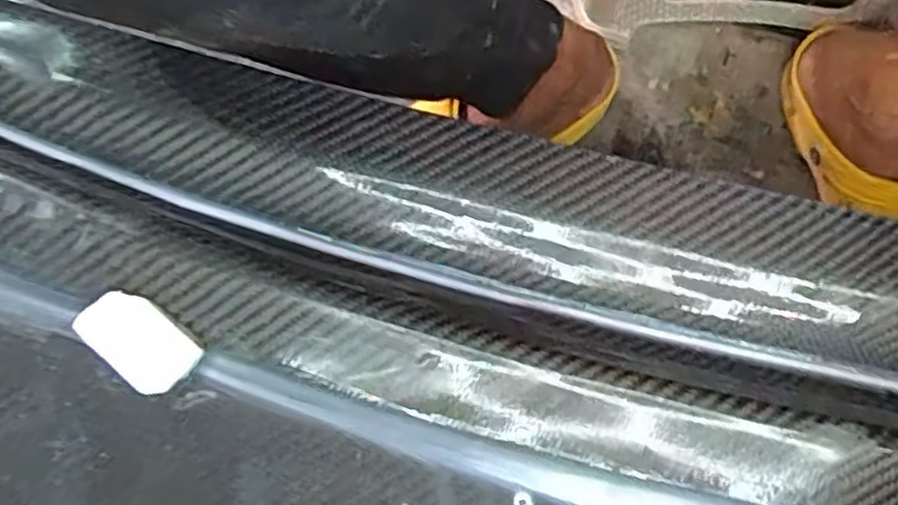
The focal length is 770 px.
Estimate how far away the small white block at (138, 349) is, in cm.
31.8
